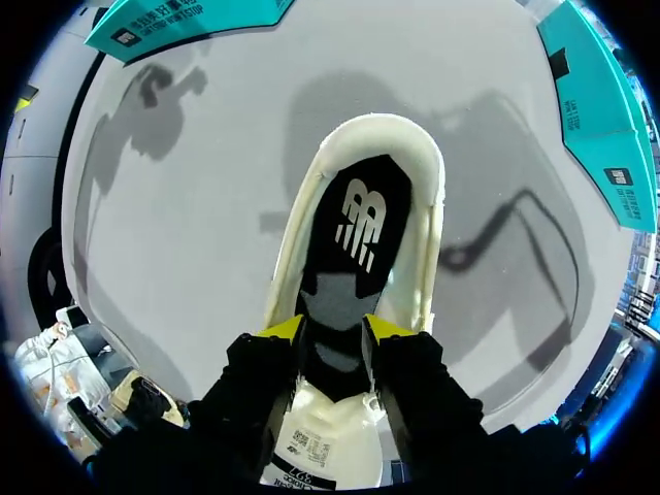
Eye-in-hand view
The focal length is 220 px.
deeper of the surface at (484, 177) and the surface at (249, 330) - the surface at (249, 330)
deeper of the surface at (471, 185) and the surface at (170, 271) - the surface at (170, 271)
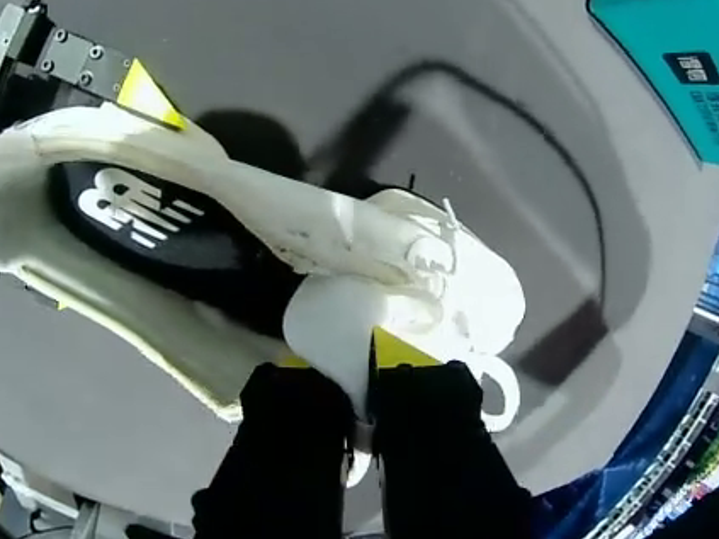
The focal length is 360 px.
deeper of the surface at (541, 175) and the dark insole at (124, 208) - the surface at (541, 175)
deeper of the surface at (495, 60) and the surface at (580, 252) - the surface at (580, 252)
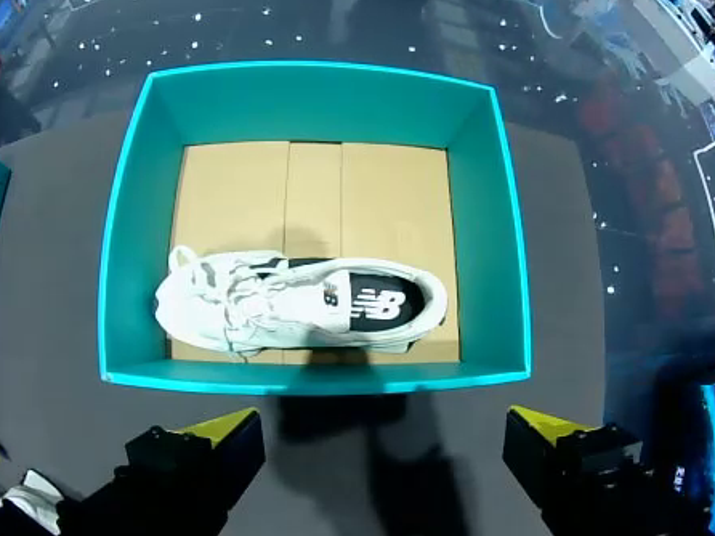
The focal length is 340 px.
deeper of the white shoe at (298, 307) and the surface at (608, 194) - the surface at (608, 194)
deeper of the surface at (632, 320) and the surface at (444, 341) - the surface at (632, 320)
